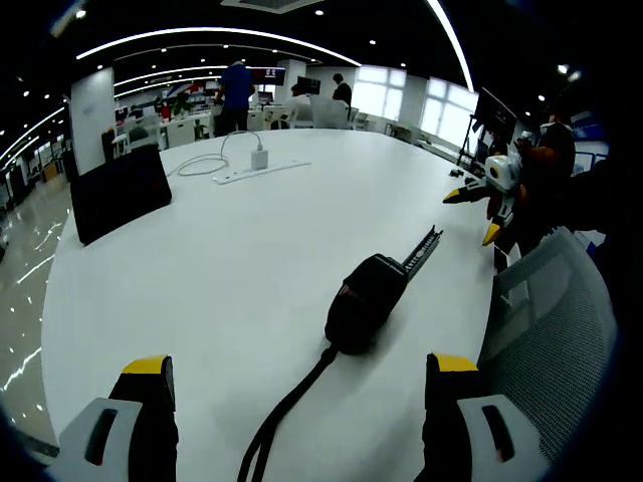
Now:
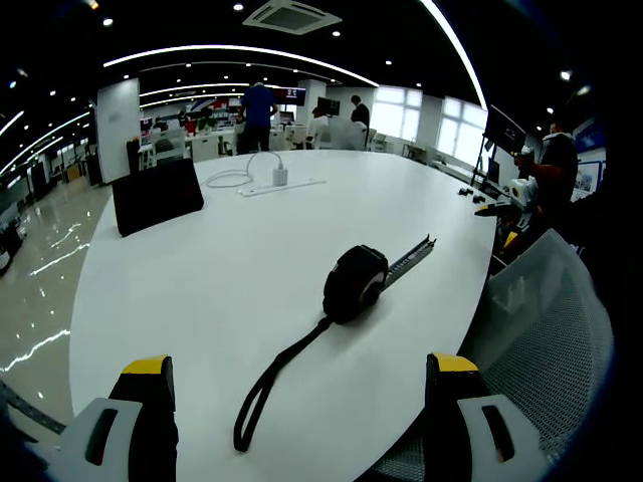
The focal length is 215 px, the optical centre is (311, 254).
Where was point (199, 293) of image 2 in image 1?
[168, 320]
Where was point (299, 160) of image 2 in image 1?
[280, 140]
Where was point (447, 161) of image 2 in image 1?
[432, 140]
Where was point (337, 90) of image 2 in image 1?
[317, 70]
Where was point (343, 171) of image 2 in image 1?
[328, 151]
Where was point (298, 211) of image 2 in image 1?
[282, 199]
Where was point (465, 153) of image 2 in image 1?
[450, 133]
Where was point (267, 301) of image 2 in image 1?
[253, 328]
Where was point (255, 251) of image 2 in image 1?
[233, 256]
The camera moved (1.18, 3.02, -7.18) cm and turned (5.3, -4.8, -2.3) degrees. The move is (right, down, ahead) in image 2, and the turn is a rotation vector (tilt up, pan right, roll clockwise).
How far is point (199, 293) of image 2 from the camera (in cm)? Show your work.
In image 1: (168, 320)
Lens distortion: too large to triangulate
Estimated depth ~ 26.8 cm
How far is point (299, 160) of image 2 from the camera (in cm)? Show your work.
In image 1: (280, 140)
Lens distortion: too large to triangulate
Estimated depth ~ 98.2 cm
